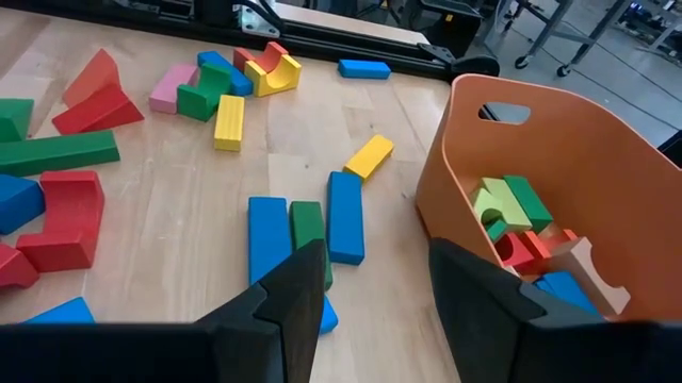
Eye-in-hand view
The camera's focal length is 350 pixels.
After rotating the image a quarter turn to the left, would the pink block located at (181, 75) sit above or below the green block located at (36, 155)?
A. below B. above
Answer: B
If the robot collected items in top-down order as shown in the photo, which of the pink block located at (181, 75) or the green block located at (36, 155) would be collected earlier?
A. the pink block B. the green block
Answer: A
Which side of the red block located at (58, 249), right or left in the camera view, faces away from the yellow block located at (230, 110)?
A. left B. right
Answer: A
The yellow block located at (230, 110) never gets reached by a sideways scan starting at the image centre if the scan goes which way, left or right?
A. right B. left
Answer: A
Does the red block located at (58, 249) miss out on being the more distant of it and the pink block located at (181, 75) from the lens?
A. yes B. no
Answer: A
